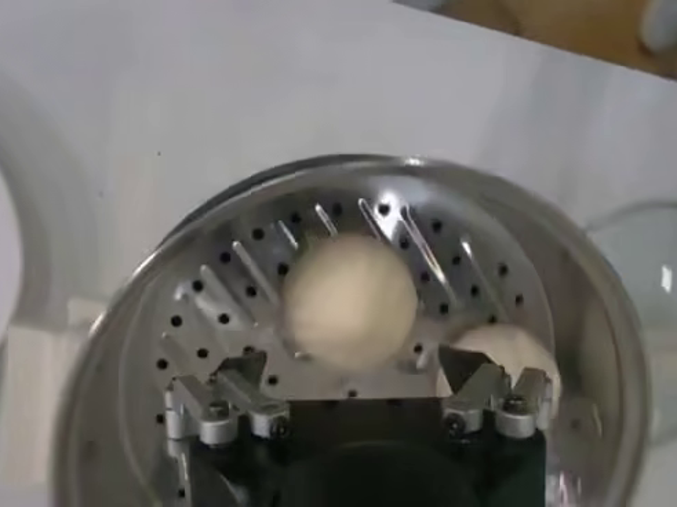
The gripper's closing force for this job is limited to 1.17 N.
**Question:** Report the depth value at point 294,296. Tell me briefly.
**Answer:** I'd estimate 9.5 inches.

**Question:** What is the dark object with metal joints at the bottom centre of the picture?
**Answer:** A robotic gripper

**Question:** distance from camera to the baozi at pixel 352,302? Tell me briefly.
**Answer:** It's about 8.9 inches away.

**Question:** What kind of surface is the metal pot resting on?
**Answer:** A plain white surface

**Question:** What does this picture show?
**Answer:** A black gripper with two open jaws reaches over a round metal steamer with a perforated tray holding two pale, round buns.

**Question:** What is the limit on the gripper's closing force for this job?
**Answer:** 1.17 N

